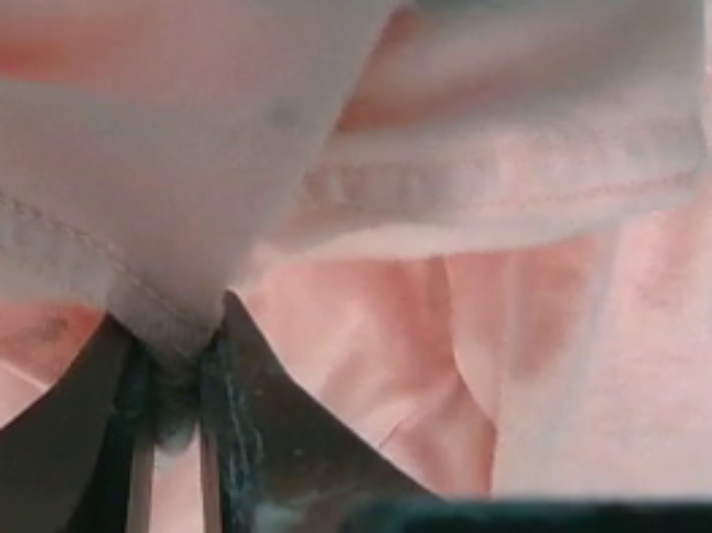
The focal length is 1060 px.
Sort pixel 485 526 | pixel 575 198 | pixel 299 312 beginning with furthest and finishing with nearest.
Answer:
pixel 299 312
pixel 575 198
pixel 485 526

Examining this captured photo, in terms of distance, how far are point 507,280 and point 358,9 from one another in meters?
0.067

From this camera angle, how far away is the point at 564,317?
0.707 feet

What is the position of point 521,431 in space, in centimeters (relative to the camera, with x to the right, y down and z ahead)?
(3.2, 3.2, 22.0)

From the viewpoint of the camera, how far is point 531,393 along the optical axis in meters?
0.219

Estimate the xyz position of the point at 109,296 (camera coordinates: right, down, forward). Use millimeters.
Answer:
(-30, 4, 129)

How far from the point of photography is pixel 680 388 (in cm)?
22.6

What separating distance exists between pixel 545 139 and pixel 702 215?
0.179 ft

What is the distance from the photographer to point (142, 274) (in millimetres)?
130

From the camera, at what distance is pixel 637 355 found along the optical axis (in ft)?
0.730

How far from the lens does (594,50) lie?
18.5 centimetres

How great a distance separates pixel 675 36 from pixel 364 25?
5.4cm

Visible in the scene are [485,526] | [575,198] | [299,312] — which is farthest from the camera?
[299,312]

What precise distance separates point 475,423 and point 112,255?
4.64 inches

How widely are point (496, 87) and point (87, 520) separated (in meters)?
0.122

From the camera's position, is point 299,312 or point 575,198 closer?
point 575,198

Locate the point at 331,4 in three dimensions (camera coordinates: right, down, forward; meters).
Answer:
(-0.004, -0.043, 0.174)

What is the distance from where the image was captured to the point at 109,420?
9.7 centimetres

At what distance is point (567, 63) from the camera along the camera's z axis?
18.3cm

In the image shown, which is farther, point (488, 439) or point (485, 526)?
point (488, 439)

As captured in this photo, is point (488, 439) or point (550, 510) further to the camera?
point (488, 439)

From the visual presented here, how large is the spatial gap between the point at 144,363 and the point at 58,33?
0.067 metres

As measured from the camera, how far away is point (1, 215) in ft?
0.412
